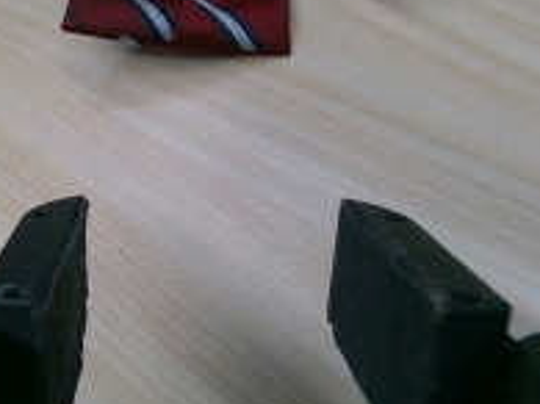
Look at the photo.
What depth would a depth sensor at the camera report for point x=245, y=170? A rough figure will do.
Looks like 16 centimeters.
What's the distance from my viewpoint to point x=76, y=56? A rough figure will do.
Around 18 centimeters.
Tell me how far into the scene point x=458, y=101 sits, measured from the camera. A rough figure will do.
About 17 centimeters.
